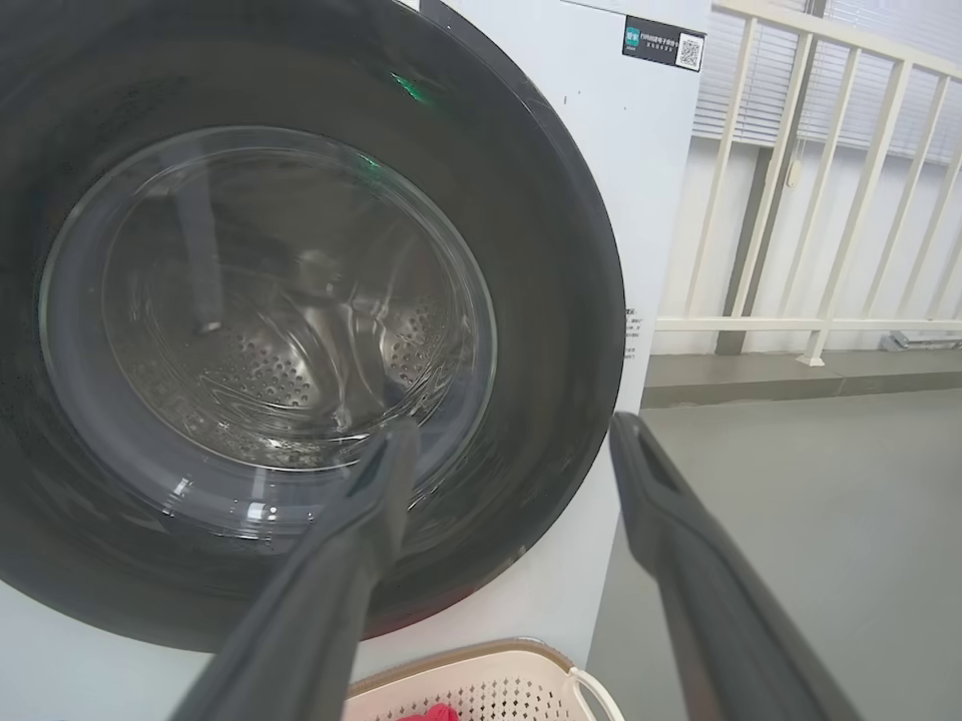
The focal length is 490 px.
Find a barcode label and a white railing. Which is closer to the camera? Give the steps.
Barcode label: pixel (692, 43), depth ≈ 29.8 cm
White railing: pixel (844, 313), depth ≈ 158.6 cm
Depths: 29.8 < 158.6
Closer: barcode label
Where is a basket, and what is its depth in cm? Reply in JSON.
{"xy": [509, 679], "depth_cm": 49.1}
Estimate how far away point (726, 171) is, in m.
1.315
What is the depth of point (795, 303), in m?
1.523
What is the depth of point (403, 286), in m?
0.373
